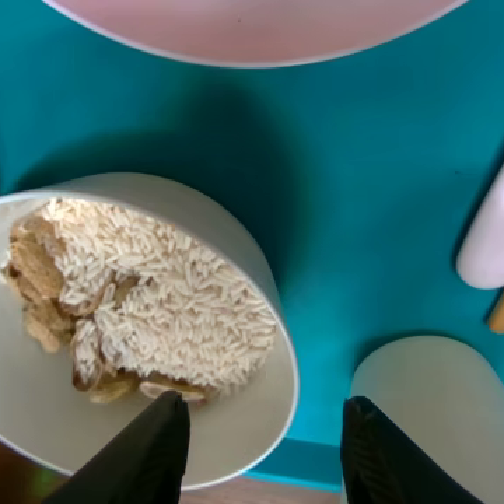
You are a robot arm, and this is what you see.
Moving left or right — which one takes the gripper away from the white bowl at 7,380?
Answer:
Right.
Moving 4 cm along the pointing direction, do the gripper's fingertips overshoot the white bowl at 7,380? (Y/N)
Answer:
N.
